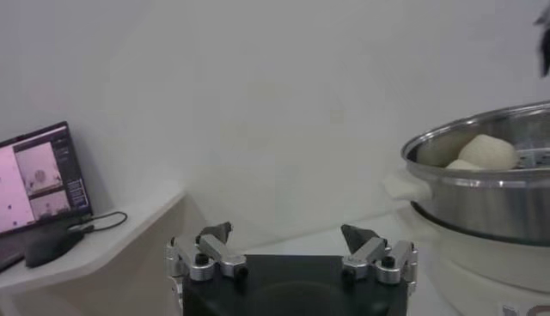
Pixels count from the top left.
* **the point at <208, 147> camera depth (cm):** 72.4
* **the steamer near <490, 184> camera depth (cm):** 26.9
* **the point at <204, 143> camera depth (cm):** 72.4
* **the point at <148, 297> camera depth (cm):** 82.3
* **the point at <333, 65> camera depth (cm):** 65.5
